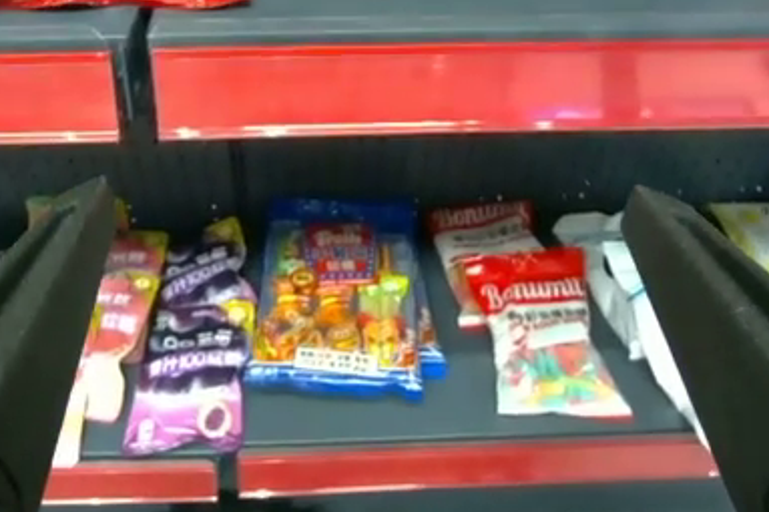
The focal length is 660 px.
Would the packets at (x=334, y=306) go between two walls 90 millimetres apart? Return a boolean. False
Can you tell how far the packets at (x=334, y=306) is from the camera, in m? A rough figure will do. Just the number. 0.62
